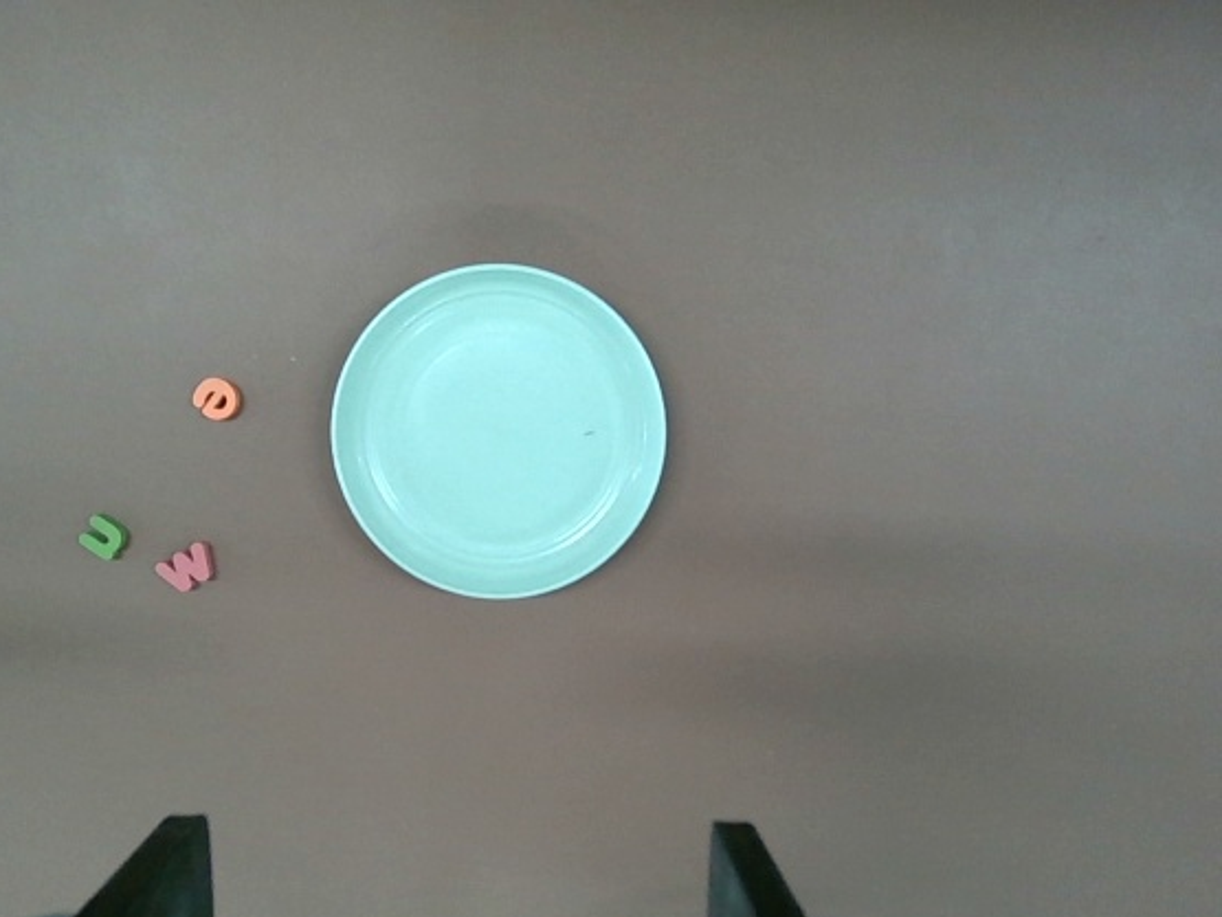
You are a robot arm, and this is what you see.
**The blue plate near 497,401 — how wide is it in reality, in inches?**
~7.8 in

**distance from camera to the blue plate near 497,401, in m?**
~0.520 m

